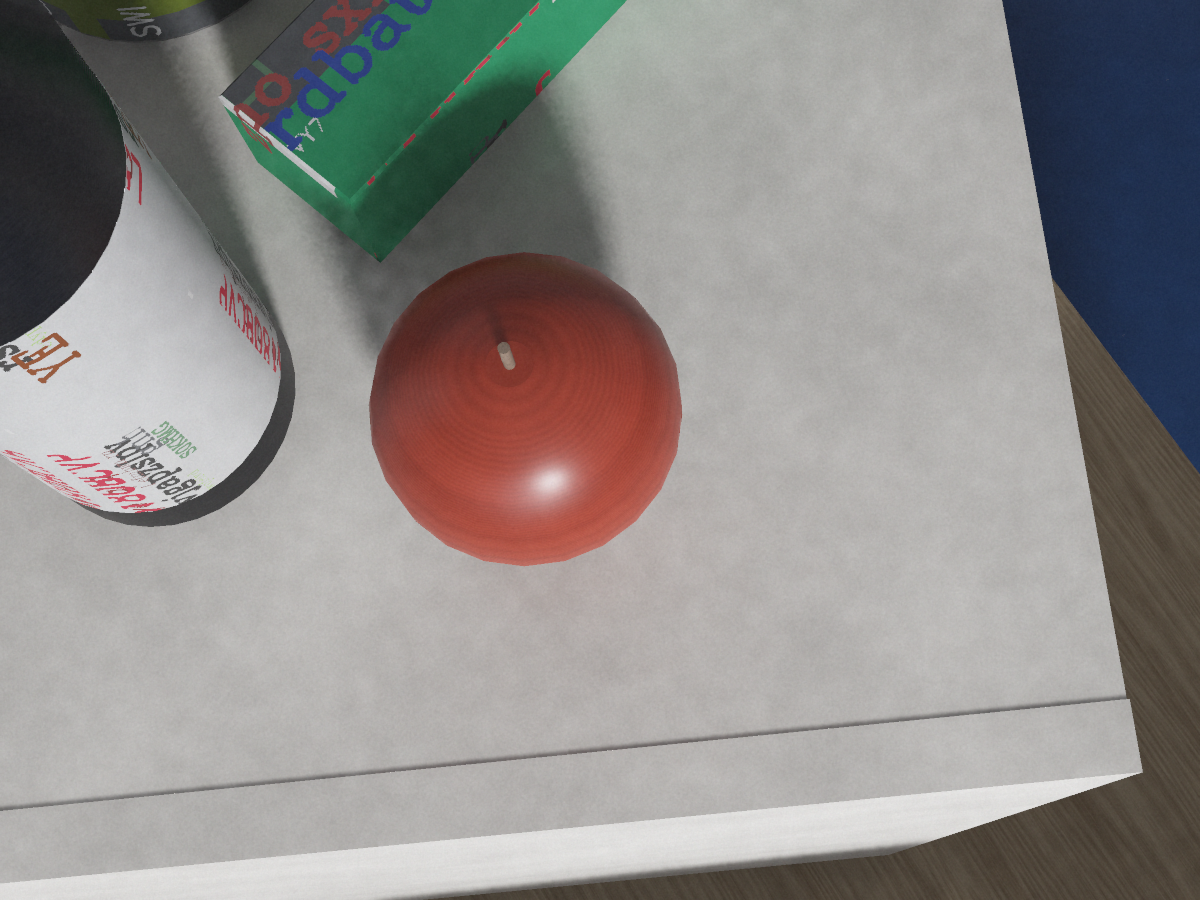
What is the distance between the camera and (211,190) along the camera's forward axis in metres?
0.428

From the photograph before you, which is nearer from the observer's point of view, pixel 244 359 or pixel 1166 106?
pixel 244 359

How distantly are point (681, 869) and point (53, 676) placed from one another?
18.43 inches

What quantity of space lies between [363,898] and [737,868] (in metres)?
0.214

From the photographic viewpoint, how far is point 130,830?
0.385m

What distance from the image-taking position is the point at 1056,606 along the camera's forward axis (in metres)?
0.385

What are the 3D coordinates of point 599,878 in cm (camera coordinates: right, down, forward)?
(0.0, 21.4, 82.6)

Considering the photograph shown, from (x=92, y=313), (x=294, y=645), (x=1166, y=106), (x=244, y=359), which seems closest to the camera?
(x=92, y=313)

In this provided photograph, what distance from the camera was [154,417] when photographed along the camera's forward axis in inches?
13.46

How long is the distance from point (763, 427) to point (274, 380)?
0.386 ft

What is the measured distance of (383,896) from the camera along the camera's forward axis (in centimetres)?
78.1

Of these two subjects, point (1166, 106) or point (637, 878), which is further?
point (1166, 106)

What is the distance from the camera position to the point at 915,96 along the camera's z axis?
16.63 inches

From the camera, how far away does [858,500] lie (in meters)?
0.395

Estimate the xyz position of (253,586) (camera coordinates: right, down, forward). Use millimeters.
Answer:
(-83, 33, 399)

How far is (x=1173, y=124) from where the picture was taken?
1.844 m

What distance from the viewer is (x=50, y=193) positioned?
26.7 cm

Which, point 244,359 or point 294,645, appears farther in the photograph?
point 294,645

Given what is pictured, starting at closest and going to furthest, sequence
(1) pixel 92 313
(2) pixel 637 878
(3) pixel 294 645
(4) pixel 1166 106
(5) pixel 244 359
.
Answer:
(1) pixel 92 313
(5) pixel 244 359
(3) pixel 294 645
(2) pixel 637 878
(4) pixel 1166 106

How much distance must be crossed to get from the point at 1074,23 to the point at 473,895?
135.9cm

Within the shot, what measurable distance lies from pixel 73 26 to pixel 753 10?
17.9 centimetres

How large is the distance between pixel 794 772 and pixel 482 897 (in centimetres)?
57.4

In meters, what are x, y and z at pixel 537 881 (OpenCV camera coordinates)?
(-0.029, 0.202, 0.776)
